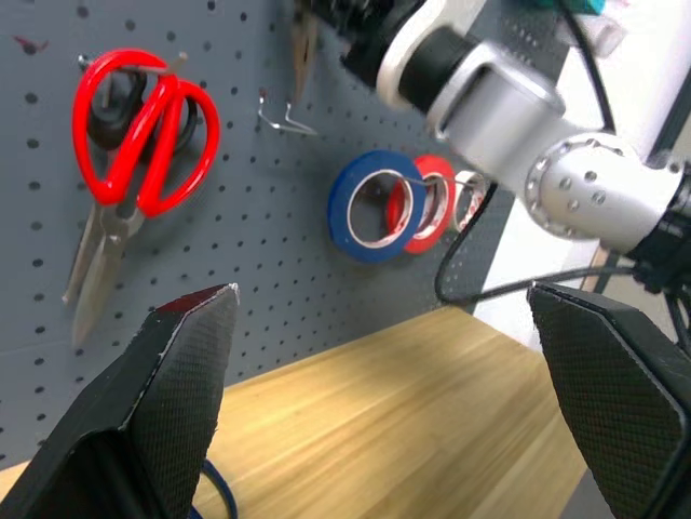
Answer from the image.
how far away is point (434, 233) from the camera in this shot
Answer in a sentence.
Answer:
Seen from the camera, point (434, 233) lies at a depth of 52.7 centimetres.
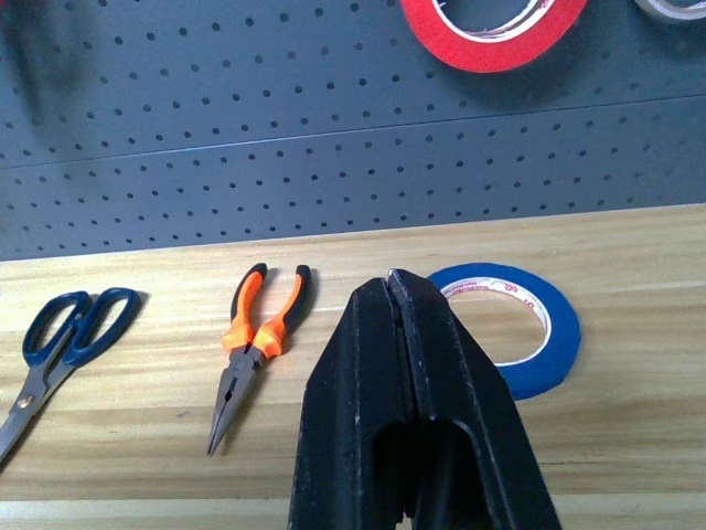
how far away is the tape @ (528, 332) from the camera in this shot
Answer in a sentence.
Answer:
Seen from the camera, the tape @ (528, 332) lies at a depth of 28.0 centimetres.
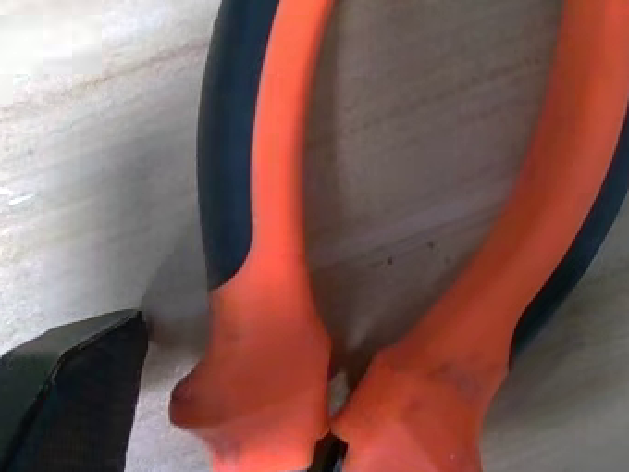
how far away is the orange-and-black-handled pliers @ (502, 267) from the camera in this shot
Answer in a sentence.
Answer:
Seen from the camera, the orange-and-black-handled pliers @ (502, 267) lies at a depth of 9.5 centimetres.
